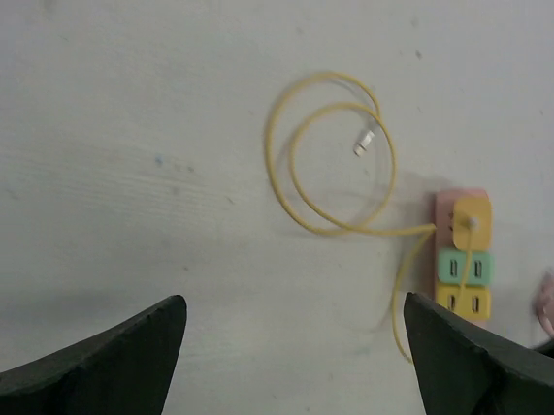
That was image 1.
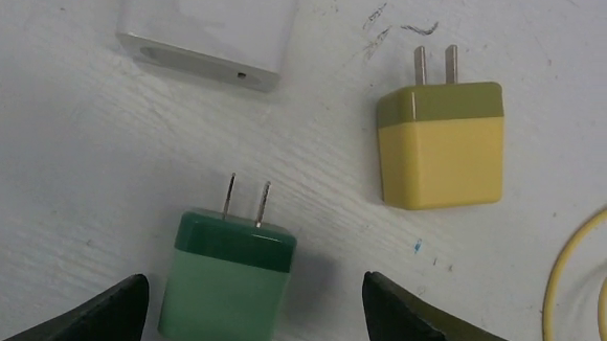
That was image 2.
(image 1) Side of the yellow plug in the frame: right.
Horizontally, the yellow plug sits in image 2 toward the right.
